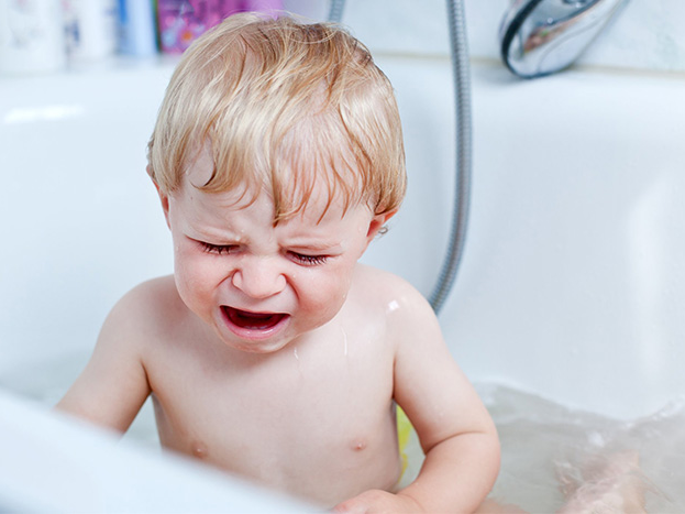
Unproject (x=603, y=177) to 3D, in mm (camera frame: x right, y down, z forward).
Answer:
(299, -91, 980)

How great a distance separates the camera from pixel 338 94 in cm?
61

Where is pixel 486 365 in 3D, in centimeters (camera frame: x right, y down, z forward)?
(18, 14, 108)

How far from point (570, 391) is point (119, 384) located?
1.70 ft

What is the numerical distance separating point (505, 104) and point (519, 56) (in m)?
0.06

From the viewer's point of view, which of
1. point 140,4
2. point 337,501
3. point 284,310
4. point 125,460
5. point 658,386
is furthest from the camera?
point 140,4

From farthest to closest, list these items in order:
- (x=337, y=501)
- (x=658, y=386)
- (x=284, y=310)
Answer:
(x=658, y=386)
(x=337, y=501)
(x=284, y=310)

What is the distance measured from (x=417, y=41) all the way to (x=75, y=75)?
1.59 feet

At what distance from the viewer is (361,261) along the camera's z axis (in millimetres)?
1203

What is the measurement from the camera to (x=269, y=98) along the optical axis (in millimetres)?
592

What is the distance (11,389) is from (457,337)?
57 centimetres

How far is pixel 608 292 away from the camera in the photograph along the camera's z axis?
97cm

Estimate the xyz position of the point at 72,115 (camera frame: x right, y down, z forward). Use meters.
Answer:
(-0.36, -0.19, 1.14)

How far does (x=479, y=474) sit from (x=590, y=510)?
0.34 ft

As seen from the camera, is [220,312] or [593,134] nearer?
[220,312]

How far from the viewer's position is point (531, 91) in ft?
3.44

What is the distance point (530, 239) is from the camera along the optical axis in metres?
1.04

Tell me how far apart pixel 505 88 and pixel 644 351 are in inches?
14.5

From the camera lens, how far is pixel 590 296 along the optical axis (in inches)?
38.6

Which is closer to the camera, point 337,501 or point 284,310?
point 284,310

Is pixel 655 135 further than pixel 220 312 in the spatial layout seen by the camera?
Yes

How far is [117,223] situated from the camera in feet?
3.82

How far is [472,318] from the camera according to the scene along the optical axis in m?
1.10
